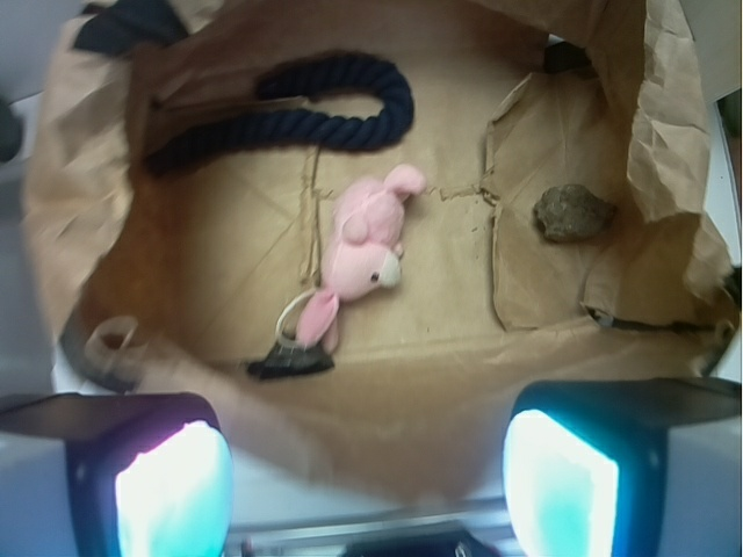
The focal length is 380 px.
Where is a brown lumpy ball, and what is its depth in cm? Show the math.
Position in the image: (571, 214)
Endpoints: (574, 185), (574, 241)
Size in pixels = 241 - 185 = 56 px
Real size ≈ 3.1 cm
Distance = focal length * real size / size in pixels = 380 * 3.1 / 56 = 21.0 cm
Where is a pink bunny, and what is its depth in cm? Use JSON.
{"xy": [361, 248], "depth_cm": 18.9}
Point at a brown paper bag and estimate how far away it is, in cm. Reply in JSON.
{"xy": [649, 128], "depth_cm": 13.3}
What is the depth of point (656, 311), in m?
0.16
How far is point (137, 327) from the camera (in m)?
0.10
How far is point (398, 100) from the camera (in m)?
0.21
